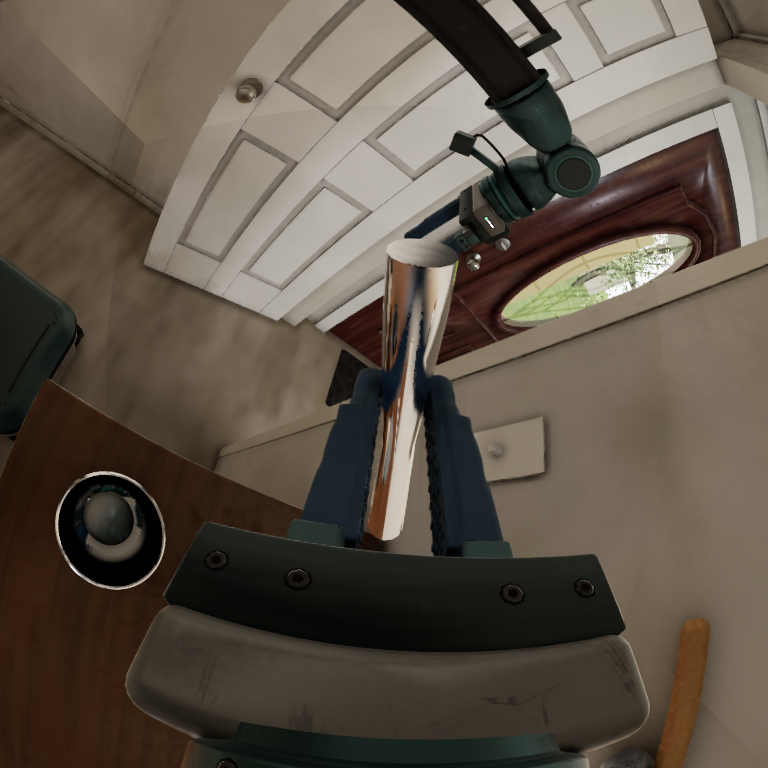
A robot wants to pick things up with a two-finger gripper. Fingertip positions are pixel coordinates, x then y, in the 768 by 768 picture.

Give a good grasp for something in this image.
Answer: [[71, 571], [119, 463]]

